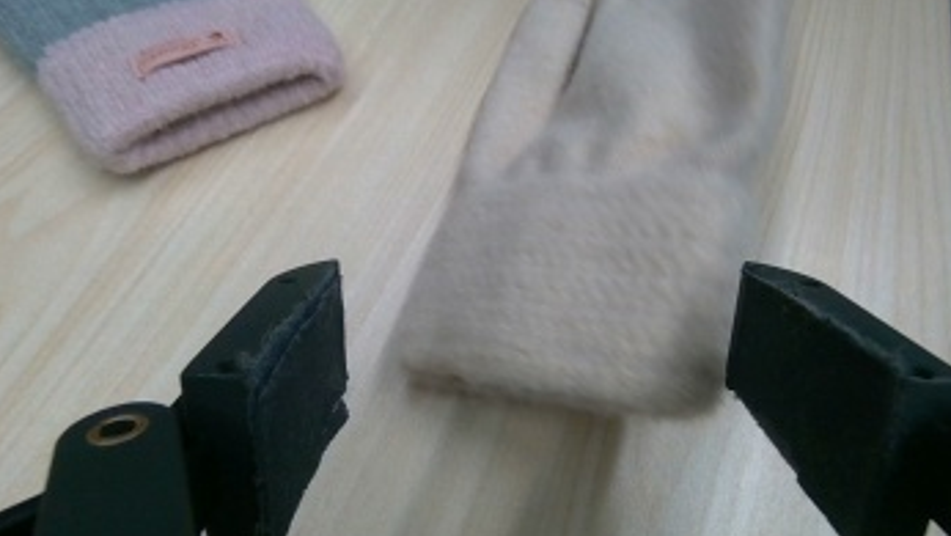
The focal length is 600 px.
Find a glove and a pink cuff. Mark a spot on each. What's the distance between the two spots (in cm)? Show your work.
Glove: at (169, 37), depth ≈ 18.2 cm
Pink cuff: at (163, 78), depth ≈ 17.0 cm
Gap across the image ≈ 1.7 cm
Depth gap = 18.2 - 17.0 = 1.2 cm
Distance = √(gap across the image² + depth gap²) = √(1.7² + 1.2²) = 2.1 cm
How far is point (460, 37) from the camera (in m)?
0.21
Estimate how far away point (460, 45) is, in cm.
21.0
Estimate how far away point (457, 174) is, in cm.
17.9
